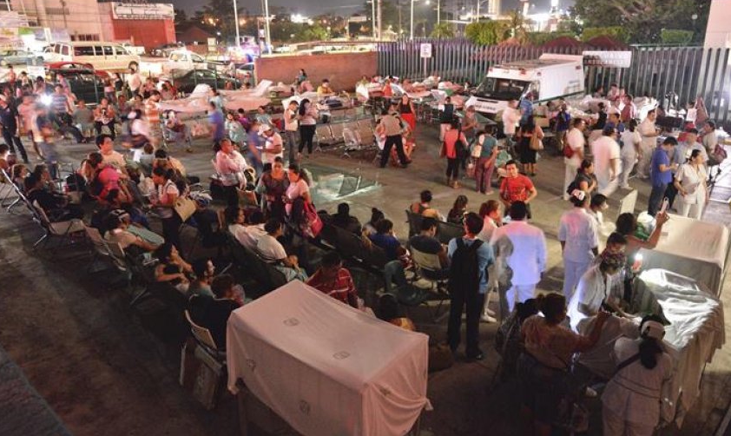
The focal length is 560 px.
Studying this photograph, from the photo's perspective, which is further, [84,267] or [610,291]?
[84,267]

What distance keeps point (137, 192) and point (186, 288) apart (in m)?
4.44

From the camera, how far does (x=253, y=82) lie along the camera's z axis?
85.4 feet

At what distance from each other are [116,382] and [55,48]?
110ft

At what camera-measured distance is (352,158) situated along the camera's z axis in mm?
14337

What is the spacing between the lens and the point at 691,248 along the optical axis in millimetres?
6040

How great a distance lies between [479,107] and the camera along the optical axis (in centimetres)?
1661

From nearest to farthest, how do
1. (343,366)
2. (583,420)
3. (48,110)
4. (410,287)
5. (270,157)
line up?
(343,366) < (583,420) < (410,287) < (270,157) < (48,110)

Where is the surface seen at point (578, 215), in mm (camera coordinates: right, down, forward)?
(2271, -24, 5887)

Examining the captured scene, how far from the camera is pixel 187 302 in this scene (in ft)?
18.6

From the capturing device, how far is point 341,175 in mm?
11517

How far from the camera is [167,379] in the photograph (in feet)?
18.6

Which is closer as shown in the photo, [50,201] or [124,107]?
[50,201]

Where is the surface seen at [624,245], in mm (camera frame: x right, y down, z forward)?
(2390, 252, 5087)

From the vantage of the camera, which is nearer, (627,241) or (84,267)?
(627,241)

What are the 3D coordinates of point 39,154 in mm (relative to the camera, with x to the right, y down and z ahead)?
(-8081, -1589, 14149)

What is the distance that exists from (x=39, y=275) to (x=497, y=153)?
819cm

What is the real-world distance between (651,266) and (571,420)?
2.58 metres

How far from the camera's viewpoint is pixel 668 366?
3.84 m

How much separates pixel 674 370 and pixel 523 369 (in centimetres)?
111

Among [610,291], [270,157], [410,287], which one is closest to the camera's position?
[610,291]

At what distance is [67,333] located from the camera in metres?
6.54

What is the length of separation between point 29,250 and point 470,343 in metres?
7.17
